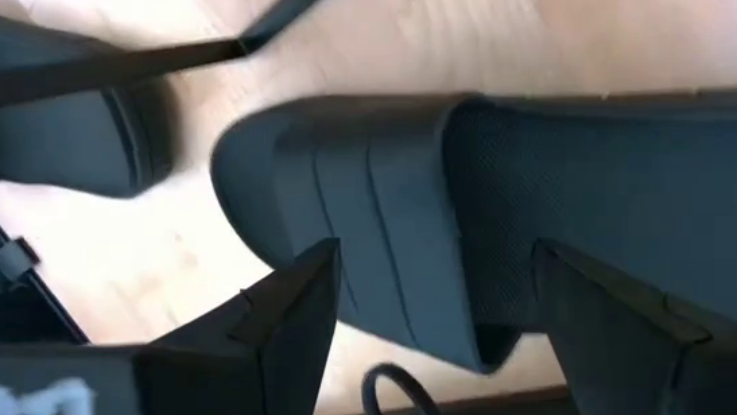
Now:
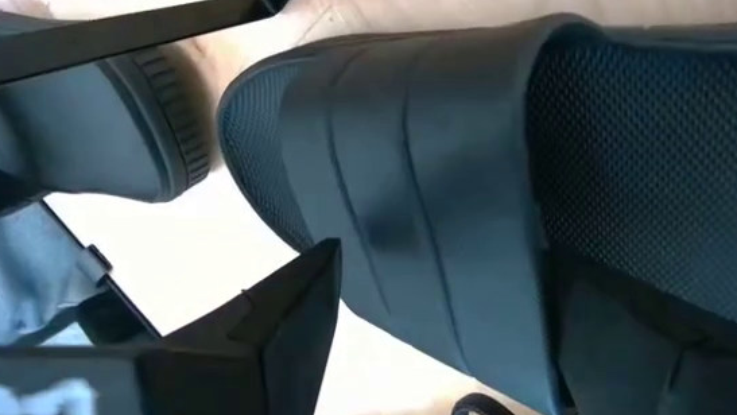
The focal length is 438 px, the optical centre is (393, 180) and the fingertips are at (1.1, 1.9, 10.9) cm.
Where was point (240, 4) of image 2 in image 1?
[223, 48]
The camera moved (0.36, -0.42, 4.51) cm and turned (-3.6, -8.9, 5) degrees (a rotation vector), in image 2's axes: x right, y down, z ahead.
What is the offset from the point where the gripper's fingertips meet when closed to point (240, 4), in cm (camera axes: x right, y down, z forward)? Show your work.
In image 1: (223, 48)
Lens distortion: small
Corrected for the turn = (223, 48) rotated by (3.6, 8.9, -5) degrees = (283, 37)
Parallax in x = 283 - 240 = 43 px
Pixels from centre = 283 - 393 = -110 px
Depth = (focal length * move right - pixels from centre * move ahead) / parallax = (438 * 0.36 - (-110) * 4.51) / 43 = (157.68 - (-496.1)) / 43 = 653.78 / 43 = 15.2 cm
Right of the camera = (x - centre x) * depth / focal length = (240 - 393) * 15.2 / 438 = -5.3 cm
Down from the camera = (y - centre y) * depth / focal length = (4 - 180) * 15.2 / 438 = -6.1 cm
From the fingertips = (right, down, depth) - fingertips = (-5.3, -6.1, 15.2) - (1.1, 1.9, 10.9) = (-6.4, -8.0, 4.3) cm
Between the fingers? no
